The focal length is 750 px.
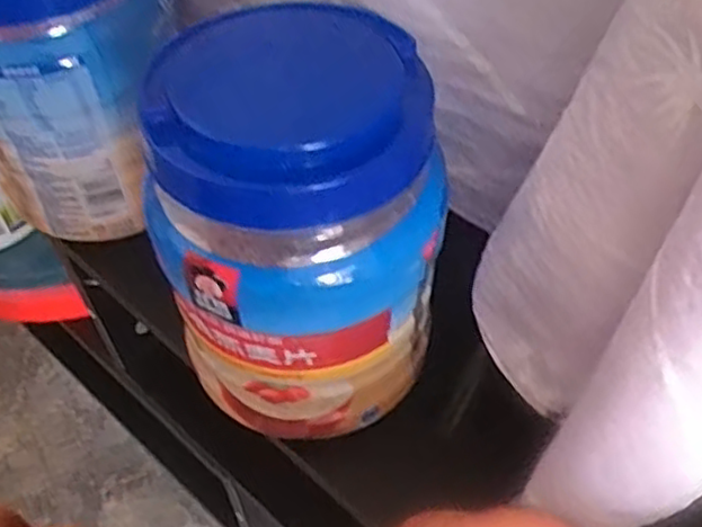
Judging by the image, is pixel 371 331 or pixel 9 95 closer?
pixel 371 331

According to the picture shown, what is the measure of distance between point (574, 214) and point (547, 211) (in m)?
0.015

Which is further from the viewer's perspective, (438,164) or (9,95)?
(9,95)

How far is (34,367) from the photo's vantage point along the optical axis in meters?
0.939

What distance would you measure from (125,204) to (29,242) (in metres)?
0.264

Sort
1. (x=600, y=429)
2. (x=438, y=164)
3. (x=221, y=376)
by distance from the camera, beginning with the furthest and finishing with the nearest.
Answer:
(x=221, y=376) > (x=438, y=164) > (x=600, y=429)

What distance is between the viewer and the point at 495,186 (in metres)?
0.370

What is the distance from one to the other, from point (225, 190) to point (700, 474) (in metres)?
0.217

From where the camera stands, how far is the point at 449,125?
14.31 inches

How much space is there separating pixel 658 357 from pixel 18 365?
0.879 m

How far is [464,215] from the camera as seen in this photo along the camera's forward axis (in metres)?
0.394

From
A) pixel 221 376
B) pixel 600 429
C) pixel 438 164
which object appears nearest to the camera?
pixel 600 429

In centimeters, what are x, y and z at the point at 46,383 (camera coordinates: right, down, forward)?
(-38.0, 15.0, 92.7)

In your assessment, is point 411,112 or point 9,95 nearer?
point 411,112

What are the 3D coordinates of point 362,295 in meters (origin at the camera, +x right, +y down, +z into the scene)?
(0.005, 0.014, 0.325)

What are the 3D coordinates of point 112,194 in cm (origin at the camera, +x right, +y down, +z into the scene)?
(-15.1, -4.4, 47.4)

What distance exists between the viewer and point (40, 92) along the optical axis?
39.7 centimetres

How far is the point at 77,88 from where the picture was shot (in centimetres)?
41.6

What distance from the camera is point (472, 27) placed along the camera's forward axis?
1.048 feet

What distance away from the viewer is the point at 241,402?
1.307 feet

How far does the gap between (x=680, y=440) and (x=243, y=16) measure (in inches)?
9.81

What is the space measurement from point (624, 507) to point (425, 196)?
15.4 centimetres

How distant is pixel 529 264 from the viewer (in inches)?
12.34
